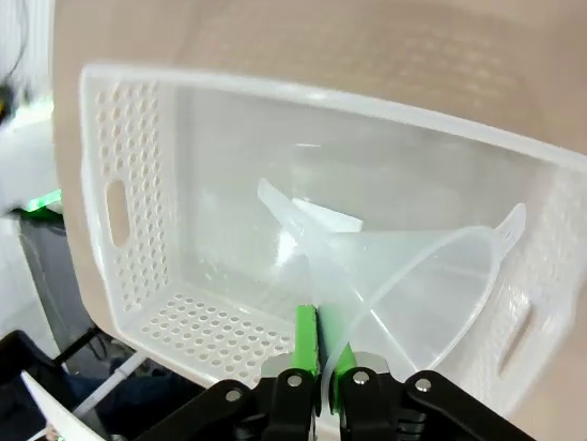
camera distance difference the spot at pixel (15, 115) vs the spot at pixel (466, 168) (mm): 373
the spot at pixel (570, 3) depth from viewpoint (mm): 144
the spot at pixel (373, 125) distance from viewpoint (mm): 223
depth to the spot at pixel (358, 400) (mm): 92
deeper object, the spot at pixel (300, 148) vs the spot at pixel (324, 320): spot at pixel (300, 148)
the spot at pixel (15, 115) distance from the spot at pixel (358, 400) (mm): 774
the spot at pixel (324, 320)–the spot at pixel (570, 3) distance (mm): 204
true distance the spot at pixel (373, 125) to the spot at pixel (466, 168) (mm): 61
